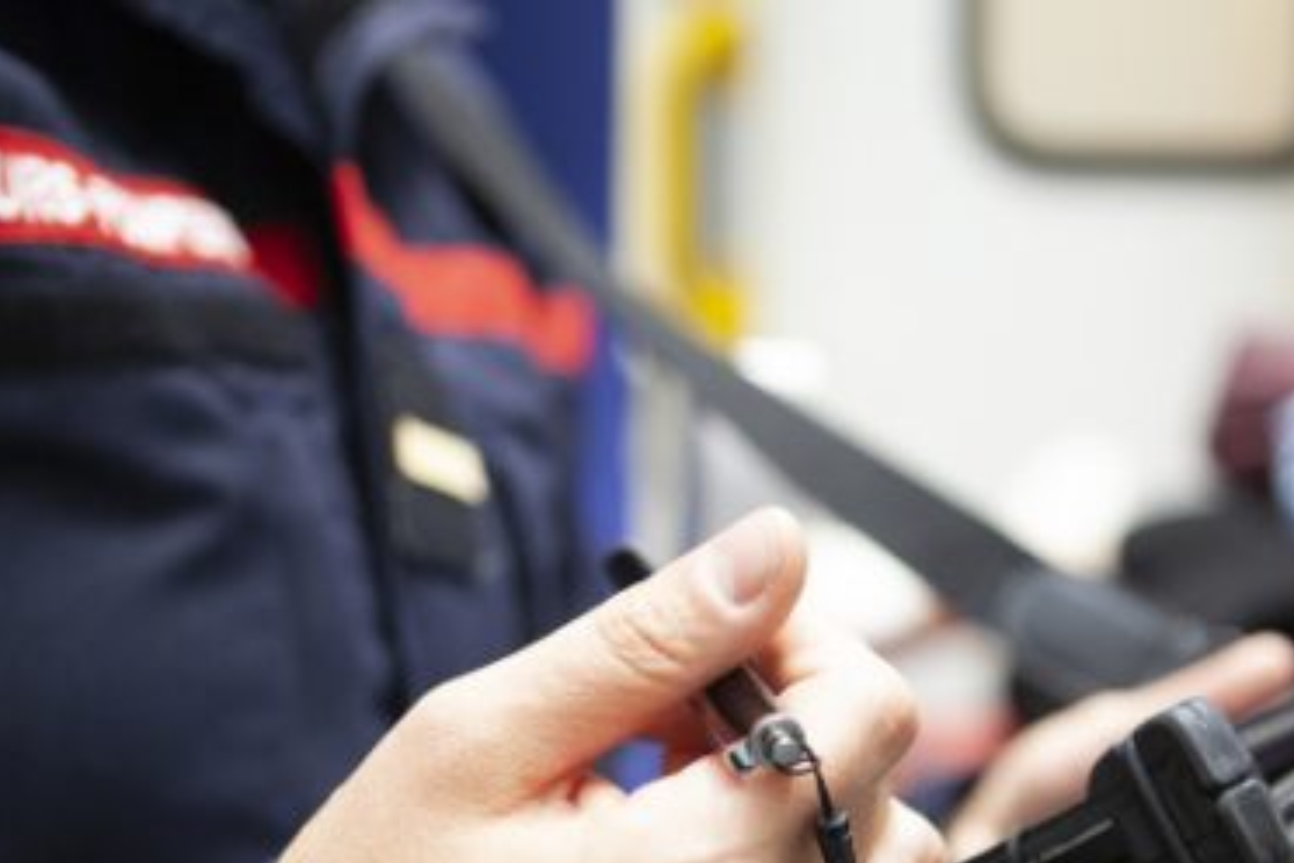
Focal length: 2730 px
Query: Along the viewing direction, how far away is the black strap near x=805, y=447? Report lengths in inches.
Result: Somewhere near 30 in.
